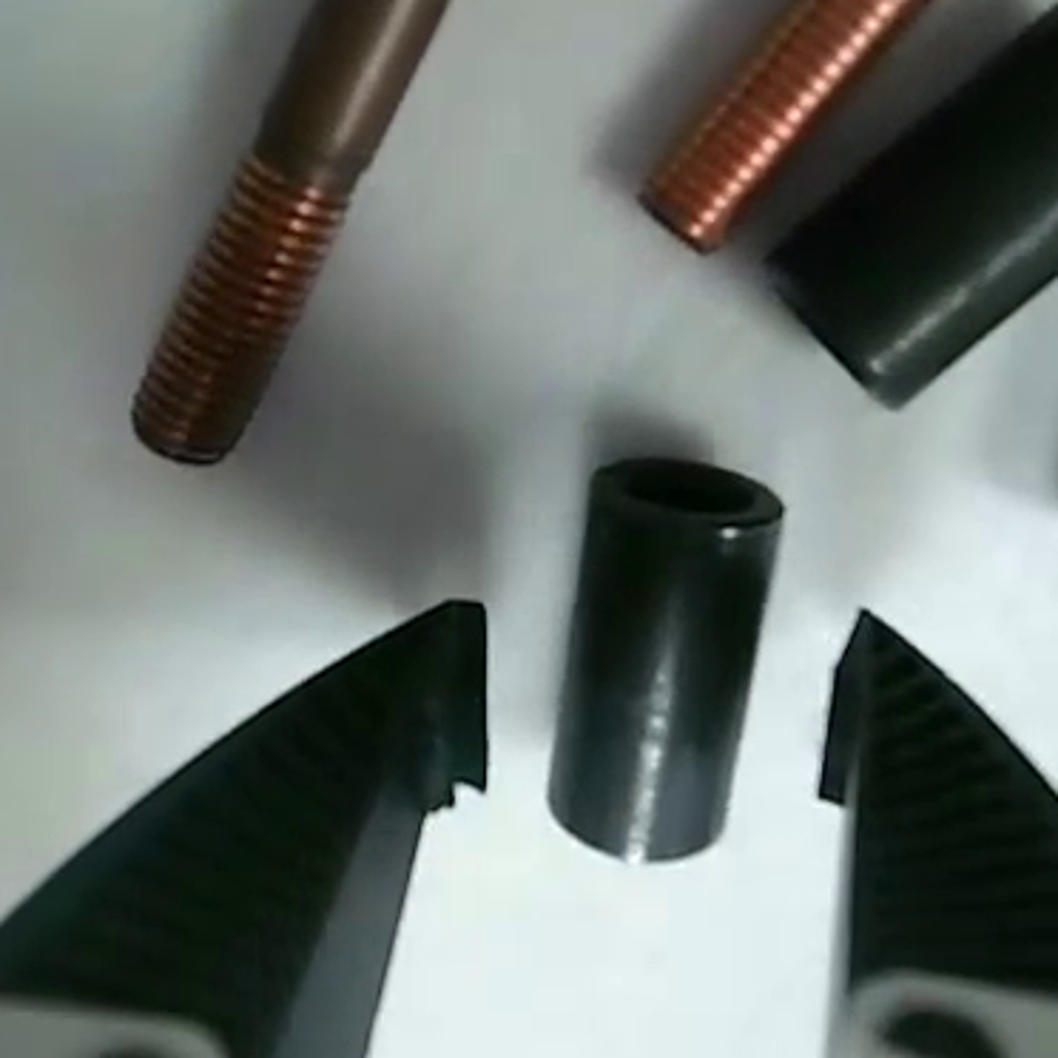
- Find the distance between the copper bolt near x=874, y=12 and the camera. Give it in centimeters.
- approximately 10.4 centimeters
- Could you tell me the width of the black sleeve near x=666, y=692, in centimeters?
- approximately 1.7 centimeters
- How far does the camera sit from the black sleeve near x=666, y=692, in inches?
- approximately 4.5 inches
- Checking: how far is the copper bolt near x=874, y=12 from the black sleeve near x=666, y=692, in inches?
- approximately 2.4 inches
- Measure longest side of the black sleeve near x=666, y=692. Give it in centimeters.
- approximately 3.8 centimeters
